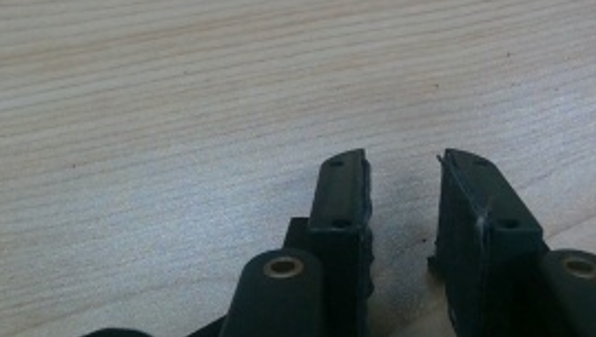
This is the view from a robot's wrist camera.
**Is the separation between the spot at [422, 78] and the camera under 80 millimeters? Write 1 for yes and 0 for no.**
0

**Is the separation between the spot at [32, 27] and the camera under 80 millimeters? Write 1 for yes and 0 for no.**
0

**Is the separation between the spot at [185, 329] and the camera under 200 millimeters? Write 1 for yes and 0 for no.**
1

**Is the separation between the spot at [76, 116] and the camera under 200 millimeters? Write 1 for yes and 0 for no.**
1

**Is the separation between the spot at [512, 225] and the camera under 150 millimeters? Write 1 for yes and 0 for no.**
1

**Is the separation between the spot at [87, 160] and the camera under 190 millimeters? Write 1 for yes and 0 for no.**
1

